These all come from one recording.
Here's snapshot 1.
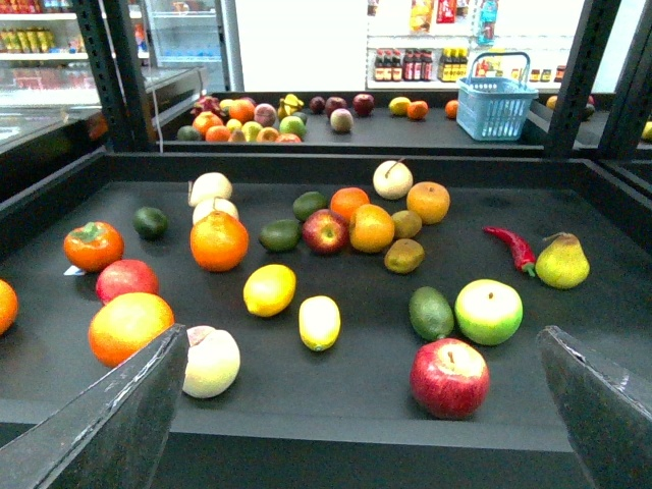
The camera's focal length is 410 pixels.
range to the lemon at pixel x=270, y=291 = 57.9 cm
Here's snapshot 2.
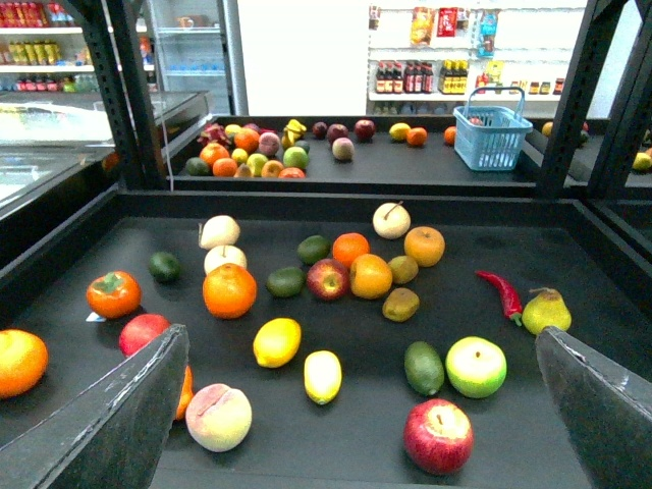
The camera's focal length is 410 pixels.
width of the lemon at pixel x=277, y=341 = 7.5 cm
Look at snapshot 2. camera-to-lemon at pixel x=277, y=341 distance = 62.1 cm
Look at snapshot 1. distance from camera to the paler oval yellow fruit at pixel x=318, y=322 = 53.1 cm
